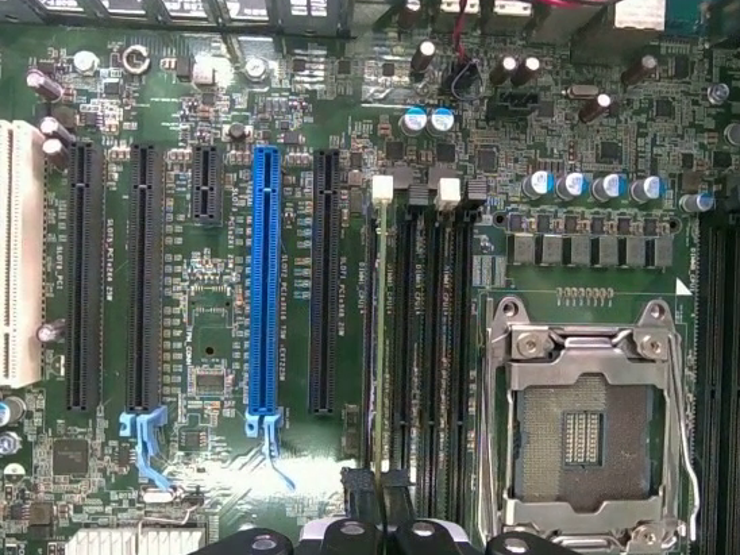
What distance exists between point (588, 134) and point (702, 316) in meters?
0.08

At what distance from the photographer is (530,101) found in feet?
0.62

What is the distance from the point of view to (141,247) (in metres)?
0.18

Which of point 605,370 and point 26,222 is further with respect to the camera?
point 605,370

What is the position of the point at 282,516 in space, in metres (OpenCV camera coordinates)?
(-0.031, 0.086, 0.187)

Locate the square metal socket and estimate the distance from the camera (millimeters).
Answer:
(589, 423), 196 millimeters

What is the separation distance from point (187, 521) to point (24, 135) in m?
0.14

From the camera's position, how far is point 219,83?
187 millimetres

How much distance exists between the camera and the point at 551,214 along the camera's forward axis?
19.8 centimetres

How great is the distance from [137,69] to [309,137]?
65mm

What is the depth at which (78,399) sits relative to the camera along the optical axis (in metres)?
0.17

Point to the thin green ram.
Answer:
(380, 365)

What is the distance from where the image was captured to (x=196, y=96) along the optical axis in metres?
0.19

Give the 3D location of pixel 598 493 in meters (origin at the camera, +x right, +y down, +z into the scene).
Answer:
(0.084, 0.080, 0.196)

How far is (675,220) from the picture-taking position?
0.668ft

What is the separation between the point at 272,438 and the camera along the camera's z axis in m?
0.18

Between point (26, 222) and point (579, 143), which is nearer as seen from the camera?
point (26, 222)

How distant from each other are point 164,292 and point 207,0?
0.320 feet
